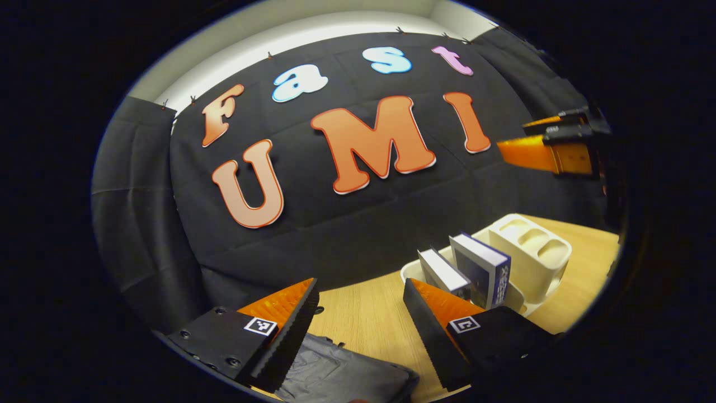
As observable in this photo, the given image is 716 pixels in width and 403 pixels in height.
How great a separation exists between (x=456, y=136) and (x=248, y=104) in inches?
32.08

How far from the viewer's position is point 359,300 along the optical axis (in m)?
0.573

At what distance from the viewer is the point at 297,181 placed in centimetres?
58.9

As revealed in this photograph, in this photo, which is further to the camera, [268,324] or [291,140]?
[291,140]

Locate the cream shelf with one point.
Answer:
(531, 252)

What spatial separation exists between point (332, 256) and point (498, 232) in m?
0.577

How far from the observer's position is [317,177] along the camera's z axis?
0.588m

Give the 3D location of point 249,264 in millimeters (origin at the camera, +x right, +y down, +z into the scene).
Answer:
(-479, 307, 652)

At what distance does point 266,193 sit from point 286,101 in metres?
0.404

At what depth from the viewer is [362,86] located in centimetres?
51.8

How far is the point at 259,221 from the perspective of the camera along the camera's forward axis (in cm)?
61.1

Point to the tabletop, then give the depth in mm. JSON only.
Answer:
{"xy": [369, 319], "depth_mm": 449}

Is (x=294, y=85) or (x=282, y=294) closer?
(x=282, y=294)

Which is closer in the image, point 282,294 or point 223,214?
point 282,294

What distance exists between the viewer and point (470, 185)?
56.6 cm

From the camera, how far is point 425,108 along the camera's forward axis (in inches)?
20.07

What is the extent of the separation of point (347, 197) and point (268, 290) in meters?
0.644

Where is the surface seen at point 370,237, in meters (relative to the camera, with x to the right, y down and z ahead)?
(0.049, 0.142, 0.649)

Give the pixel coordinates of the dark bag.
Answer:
[341, 375]

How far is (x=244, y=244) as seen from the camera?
2.067 feet
